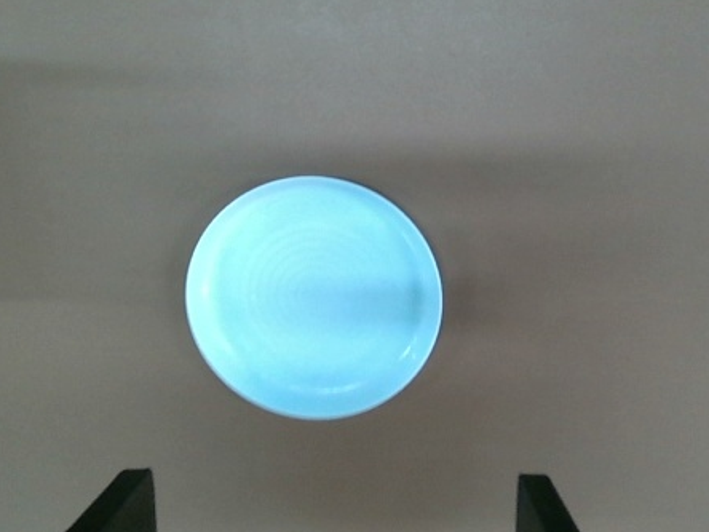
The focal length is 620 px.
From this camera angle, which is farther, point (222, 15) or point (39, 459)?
point (39, 459)

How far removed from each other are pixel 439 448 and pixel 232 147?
28.4 cm

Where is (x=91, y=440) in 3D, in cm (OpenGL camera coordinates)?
(-21.5, -14.3, -51.5)

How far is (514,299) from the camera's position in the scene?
458 mm

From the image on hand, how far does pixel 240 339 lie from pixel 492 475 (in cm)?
23.3

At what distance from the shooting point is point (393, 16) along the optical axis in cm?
40.7

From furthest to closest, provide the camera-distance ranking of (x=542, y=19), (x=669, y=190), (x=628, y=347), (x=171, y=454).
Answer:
(x=171, y=454) > (x=628, y=347) > (x=669, y=190) > (x=542, y=19)

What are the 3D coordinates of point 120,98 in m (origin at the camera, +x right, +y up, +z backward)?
(-0.162, 0.116, -0.434)

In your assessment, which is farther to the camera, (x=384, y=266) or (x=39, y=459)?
(x=39, y=459)

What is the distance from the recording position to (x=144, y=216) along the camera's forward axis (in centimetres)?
45.8

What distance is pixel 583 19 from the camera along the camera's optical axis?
400 millimetres

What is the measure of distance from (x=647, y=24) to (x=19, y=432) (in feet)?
1.858

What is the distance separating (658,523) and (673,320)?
0.184 metres

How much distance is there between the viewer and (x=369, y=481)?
511 mm

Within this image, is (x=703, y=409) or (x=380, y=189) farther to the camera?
(x=703, y=409)

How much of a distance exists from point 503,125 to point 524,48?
52 mm

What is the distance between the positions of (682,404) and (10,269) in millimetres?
530

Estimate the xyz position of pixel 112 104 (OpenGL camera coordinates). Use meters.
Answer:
(-0.168, 0.112, -0.436)

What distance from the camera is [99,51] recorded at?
0.426 metres

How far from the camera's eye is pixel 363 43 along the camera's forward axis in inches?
16.28

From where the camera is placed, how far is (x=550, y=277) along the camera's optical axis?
1.482ft

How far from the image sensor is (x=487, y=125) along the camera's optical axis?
42.4 cm

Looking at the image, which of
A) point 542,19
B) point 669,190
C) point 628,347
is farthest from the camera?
point 628,347
